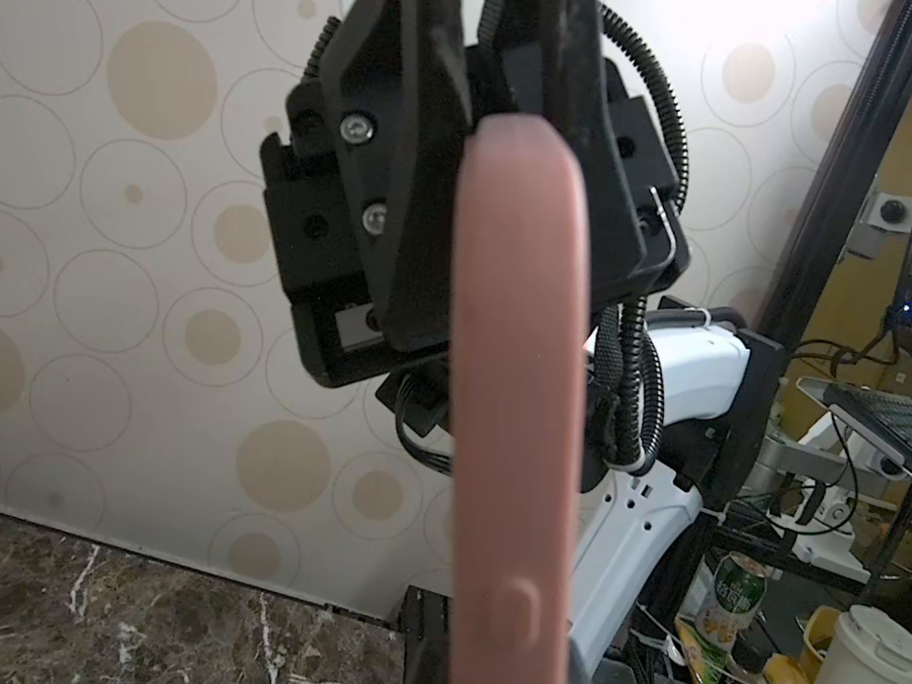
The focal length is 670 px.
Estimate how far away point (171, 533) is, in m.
0.757
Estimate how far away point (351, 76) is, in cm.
14.5
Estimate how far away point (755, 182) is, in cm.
73.6
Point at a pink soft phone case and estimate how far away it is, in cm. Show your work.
Pixel: (496, 500)
Edge pixels: (455, 480), (576, 485)
Size in pixels = √((576 - 455)² + (485 - 480)²) = 121 px
True size ≈ 1.0 cm
Depth = focal length · true size / size in pixels = 670 · 1.0 / 121 = 5.5 cm
